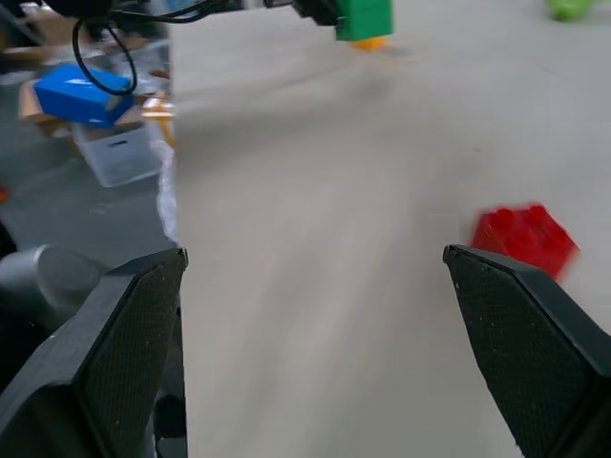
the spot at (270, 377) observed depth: 17 centimeters.
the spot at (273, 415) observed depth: 16 centimeters.
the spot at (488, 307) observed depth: 8 centimeters.
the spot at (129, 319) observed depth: 7 centimeters.
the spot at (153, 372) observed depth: 8 centimeters.
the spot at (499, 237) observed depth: 17 centimeters.
